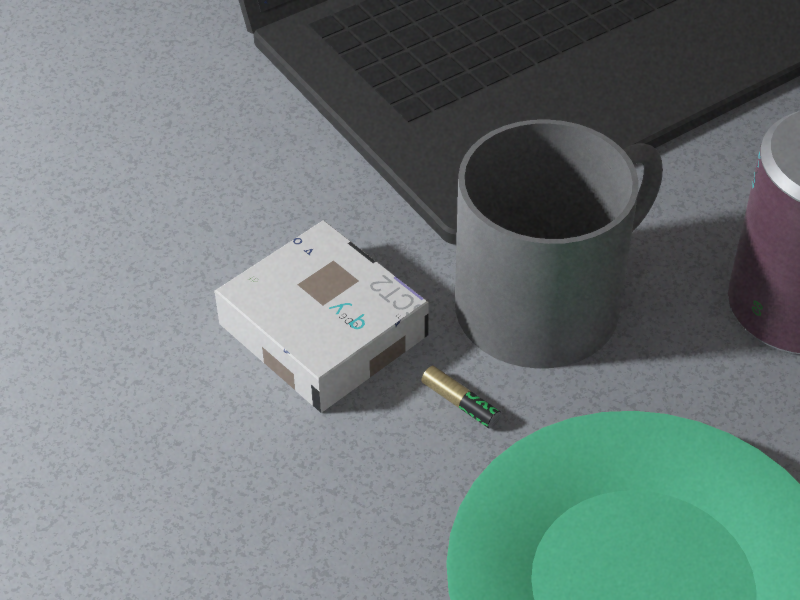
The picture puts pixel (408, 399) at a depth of 75.4cm.
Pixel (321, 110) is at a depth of 89.4cm.
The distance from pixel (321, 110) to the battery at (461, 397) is 23.5cm.
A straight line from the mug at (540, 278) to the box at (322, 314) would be 11.5cm long.
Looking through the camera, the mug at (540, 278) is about 71.7cm away.
